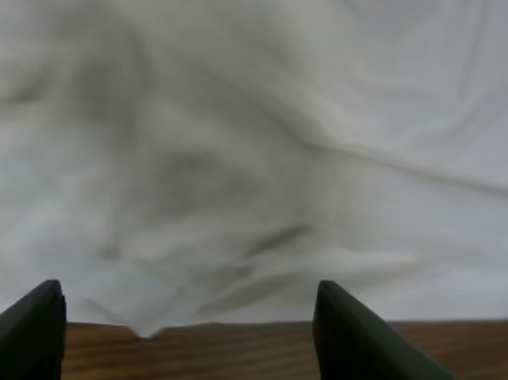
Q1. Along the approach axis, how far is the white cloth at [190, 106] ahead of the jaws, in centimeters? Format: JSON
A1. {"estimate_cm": 7.6}

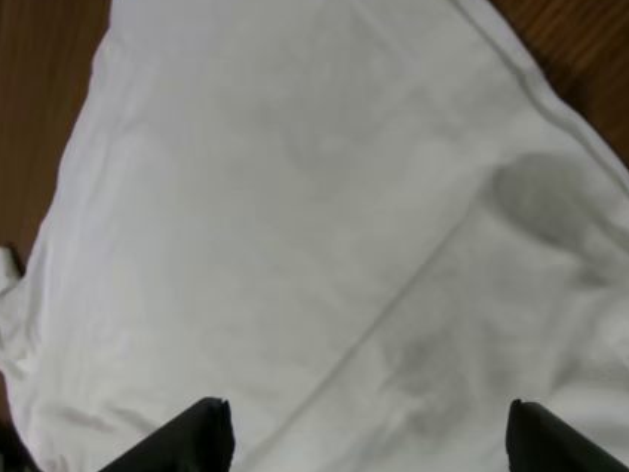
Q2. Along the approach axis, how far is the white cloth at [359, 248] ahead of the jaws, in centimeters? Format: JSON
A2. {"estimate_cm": 11.6}

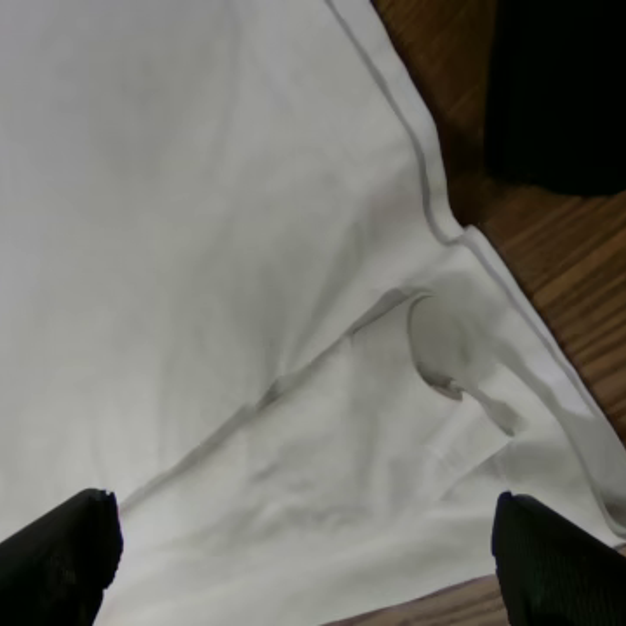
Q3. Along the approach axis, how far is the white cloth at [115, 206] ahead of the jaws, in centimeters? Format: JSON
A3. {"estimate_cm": 14.5}

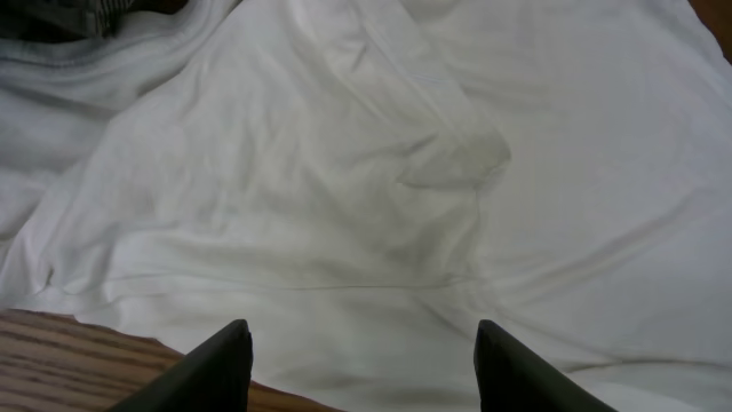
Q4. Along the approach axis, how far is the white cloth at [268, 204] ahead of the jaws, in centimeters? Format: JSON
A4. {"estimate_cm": 10.2}

